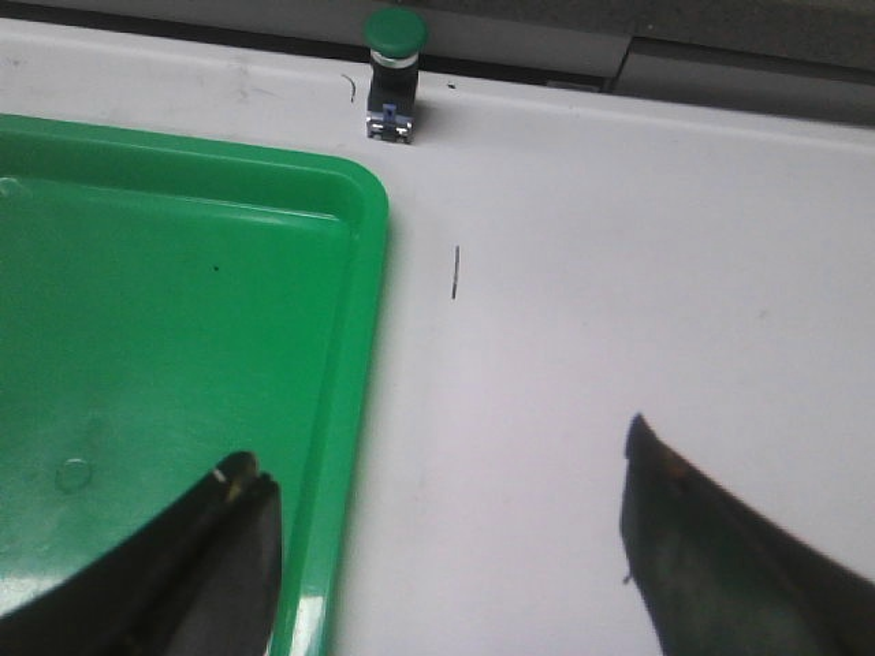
**So in this frame, is the gripper off to the right or the left of the green tray near 189,280?**
right

**Do the jaws appear to the right of the green cap near 397,33?**
yes

**To put the green tray near 189,280 at the green cap near 397,33, which way in the frame must it move? Answer with up or down.**
up

